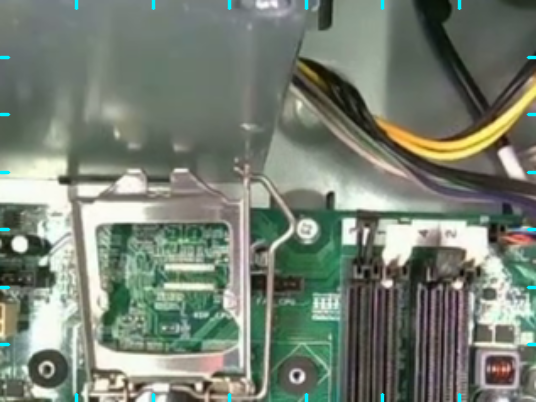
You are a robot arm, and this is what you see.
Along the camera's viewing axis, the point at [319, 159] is 21.5cm out.
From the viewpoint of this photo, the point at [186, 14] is 7.9cm away.
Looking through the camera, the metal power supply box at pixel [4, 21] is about 8.1cm away.
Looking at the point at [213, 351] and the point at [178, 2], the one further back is the point at [213, 351].
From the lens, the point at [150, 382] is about 18.9cm away.
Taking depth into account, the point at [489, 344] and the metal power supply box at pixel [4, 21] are 16.7cm apart.
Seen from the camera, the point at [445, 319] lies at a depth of 19.6cm.
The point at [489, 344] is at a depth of 20.1cm.
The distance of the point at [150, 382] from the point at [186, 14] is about 13.5cm.
